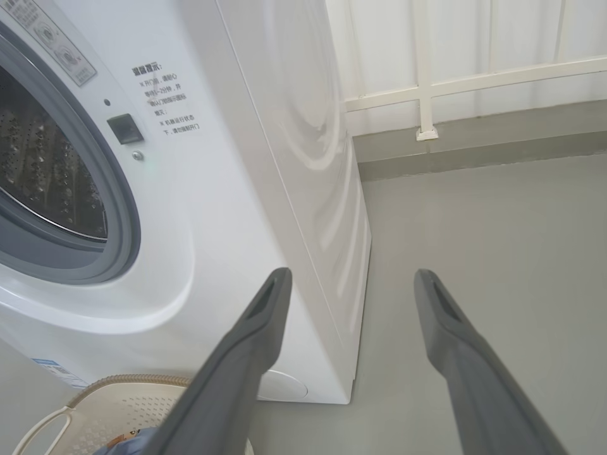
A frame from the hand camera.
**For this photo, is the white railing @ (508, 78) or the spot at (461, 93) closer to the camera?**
the white railing @ (508, 78)

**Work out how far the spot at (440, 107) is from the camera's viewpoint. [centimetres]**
115.3 cm

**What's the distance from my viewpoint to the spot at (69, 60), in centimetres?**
25.9 cm

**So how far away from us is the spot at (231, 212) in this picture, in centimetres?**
28.3 cm

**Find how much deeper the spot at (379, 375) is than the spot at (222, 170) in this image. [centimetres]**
25.4 cm

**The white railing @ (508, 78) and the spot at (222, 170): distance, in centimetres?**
109.1 cm

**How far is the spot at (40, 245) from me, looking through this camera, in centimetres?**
47.4 cm

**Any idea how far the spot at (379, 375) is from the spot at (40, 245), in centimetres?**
55.4 cm

